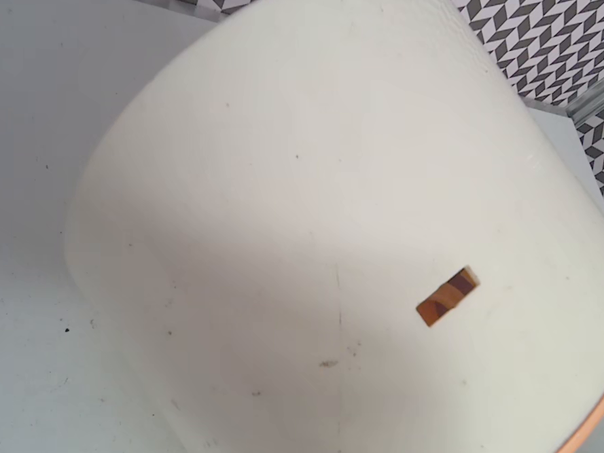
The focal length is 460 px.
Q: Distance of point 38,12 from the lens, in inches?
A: Approximately 15.6 in.
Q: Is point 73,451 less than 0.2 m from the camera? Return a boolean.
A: False
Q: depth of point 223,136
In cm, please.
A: Approximately 14.4 cm.
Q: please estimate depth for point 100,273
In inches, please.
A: Approximately 6.7 in.
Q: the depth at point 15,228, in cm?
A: Approximately 32.1 cm.
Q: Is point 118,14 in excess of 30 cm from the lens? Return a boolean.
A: True
